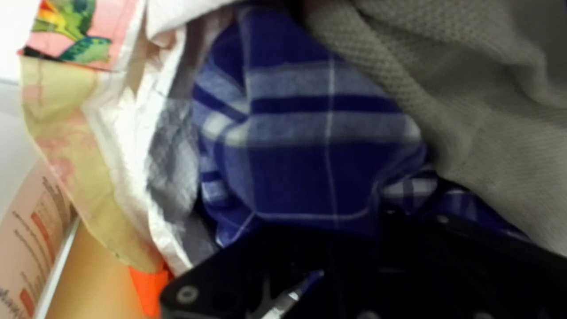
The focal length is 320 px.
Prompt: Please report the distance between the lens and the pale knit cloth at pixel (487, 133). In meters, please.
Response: 0.15 meters

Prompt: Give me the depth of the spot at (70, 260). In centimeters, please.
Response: 22 centimeters

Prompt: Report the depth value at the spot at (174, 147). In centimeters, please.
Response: 15 centimeters

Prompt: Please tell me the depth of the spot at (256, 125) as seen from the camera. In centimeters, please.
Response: 10 centimeters

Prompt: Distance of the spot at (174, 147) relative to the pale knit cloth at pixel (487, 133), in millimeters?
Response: 143 millimeters

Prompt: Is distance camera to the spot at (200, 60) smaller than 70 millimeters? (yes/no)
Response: no

